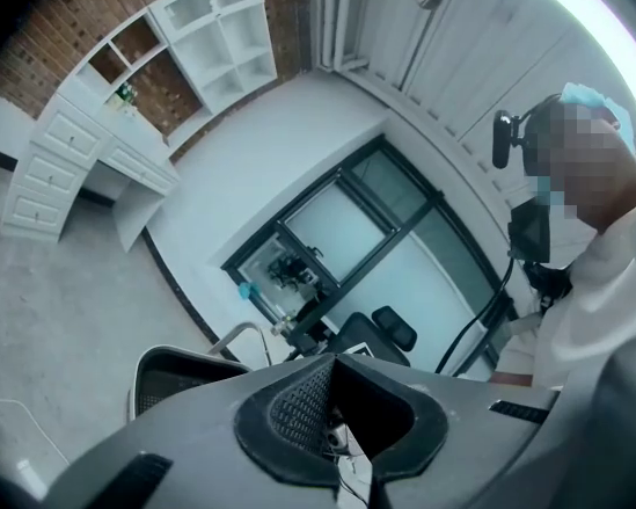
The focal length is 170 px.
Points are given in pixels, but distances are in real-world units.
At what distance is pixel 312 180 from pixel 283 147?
0.389 m

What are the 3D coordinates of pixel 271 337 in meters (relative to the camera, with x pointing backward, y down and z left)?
(-1.361, 0.698, 0.400)

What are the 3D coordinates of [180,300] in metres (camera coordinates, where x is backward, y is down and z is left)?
(-1.245, 0.364, 1.166)

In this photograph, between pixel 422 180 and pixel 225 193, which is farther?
pixel 422 180

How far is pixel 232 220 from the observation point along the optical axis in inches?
53.23

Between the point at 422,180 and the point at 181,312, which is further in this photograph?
the point at 422,180

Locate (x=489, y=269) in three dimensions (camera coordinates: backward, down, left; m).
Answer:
(-1.601, 0.142, -2.118)

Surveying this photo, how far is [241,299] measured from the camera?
146.5 centimetres

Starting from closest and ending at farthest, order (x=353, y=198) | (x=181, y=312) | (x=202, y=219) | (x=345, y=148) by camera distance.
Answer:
(x=181, y=312)
(x=202, y=219)
(x=345, y=148)
(x=353, y=198)

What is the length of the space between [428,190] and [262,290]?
2.071 meters

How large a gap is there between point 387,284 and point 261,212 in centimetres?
131.9

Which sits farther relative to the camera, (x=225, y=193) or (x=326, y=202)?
(x=326, y=202)

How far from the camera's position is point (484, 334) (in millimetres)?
1461

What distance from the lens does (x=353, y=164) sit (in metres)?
1.770

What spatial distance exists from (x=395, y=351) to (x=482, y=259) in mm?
1732

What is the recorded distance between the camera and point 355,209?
171.4cm

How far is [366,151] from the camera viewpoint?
5.631 feet

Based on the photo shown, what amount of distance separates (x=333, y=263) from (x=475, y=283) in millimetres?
1765

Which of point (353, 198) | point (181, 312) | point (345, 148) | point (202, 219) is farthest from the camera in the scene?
point (353, 198)

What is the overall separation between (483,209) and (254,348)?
2.487 metres

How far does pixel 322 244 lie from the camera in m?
1.672

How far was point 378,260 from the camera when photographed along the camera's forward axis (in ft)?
5.033

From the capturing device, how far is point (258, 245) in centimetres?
169.2
